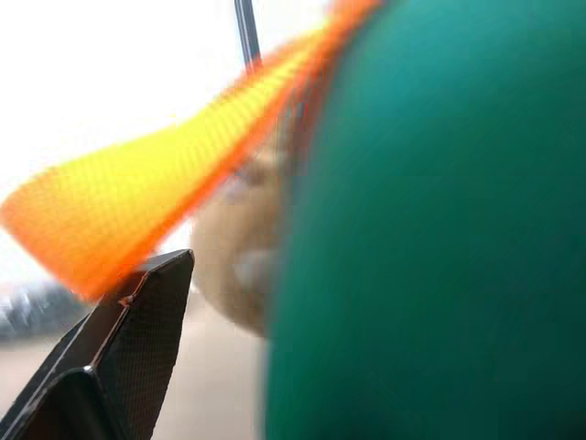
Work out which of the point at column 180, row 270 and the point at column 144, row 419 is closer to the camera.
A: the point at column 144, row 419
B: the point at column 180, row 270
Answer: A
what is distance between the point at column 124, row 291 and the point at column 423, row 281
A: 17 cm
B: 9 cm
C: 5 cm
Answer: C
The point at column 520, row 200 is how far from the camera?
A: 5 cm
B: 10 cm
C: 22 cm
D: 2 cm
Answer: A
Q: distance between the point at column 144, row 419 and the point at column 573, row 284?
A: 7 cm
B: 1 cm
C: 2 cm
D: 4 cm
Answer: A
